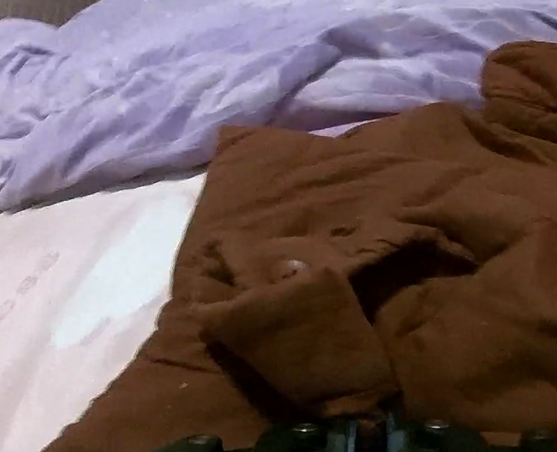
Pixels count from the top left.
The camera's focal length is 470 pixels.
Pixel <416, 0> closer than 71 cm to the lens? Yes.
